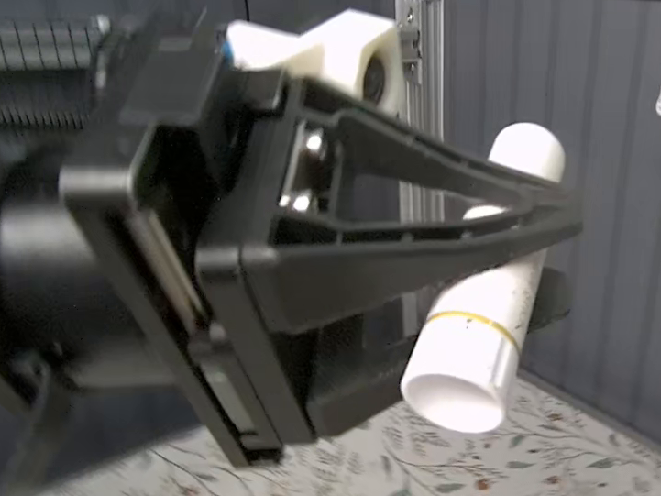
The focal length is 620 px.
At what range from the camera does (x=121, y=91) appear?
14.6 centimetres

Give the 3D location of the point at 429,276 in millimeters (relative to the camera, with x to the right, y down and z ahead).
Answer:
(23, 6, 144)

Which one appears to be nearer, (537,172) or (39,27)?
(537,172)

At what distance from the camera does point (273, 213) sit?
0.459 feet

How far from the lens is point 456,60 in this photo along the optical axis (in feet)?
2.736

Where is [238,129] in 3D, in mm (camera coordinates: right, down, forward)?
(-18, -24, 161)

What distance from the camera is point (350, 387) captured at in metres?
0.165

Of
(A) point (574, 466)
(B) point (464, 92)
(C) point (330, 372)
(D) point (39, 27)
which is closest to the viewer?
(C) point (330, 372)

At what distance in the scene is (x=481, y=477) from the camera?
60.9cm

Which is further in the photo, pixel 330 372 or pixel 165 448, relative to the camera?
pixel 165 448

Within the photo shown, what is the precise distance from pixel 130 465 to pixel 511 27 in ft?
2.026

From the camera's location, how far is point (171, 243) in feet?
0.465

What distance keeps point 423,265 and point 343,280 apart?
0.018m

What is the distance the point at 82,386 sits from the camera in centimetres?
17.5

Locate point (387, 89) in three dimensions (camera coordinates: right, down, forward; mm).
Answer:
(23, -54, 242)

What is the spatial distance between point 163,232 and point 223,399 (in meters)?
0.047

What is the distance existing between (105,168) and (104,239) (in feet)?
0.043

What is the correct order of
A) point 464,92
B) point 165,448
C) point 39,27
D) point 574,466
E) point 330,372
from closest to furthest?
point 330,372, point 574,466, point 39,27, point 165,448, point 464,92

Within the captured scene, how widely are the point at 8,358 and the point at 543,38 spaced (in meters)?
0.666

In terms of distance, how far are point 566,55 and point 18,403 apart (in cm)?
64.8

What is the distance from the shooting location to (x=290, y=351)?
15.7cm

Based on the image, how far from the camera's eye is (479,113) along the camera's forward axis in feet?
2.668

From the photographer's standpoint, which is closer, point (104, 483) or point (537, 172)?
point (537, 172)
